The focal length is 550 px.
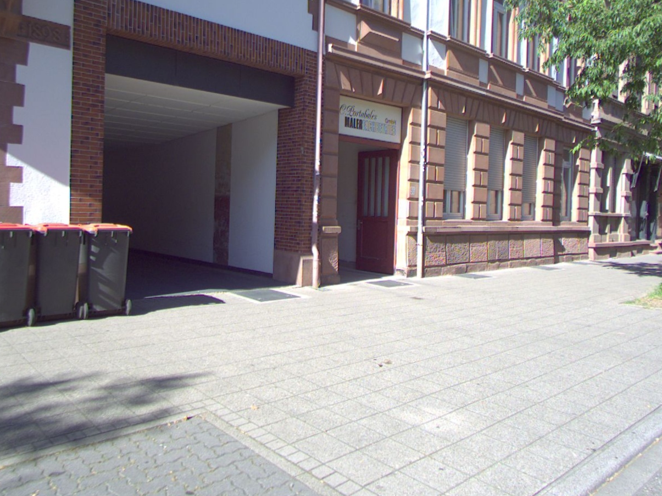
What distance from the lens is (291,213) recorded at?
960 centimetres

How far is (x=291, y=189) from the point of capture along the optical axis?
9591 millimetres

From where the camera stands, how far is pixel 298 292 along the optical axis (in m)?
8.50

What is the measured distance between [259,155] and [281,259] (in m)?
2.10

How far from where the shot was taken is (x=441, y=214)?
1223cm

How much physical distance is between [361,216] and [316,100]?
3.65 meters

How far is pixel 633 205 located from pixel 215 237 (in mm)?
18136

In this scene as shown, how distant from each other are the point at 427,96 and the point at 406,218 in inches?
98.6

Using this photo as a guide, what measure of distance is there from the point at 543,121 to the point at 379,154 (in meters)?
5.86

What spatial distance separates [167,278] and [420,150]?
19.2 ft

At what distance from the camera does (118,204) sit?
1497 cm

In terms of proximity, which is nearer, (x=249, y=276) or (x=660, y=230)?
(x=249, y=276)

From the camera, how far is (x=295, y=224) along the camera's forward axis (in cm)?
954

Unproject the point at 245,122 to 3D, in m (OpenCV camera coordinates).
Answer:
(-1.73, -2.44, 10.75)

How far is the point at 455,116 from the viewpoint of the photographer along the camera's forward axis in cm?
1272

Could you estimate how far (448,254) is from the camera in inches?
486

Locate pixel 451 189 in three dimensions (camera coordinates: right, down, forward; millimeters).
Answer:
(2726, -1314, 12868)

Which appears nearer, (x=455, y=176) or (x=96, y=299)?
(x=96, y=299)

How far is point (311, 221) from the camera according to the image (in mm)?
9567

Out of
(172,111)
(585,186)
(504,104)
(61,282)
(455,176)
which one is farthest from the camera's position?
(585,186)

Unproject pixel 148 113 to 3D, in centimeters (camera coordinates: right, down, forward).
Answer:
(-352, -249, 1006)

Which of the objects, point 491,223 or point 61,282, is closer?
point 61,282

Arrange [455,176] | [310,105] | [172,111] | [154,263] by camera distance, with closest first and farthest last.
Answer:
[310,105], [172,111], [154,263], [455,176]
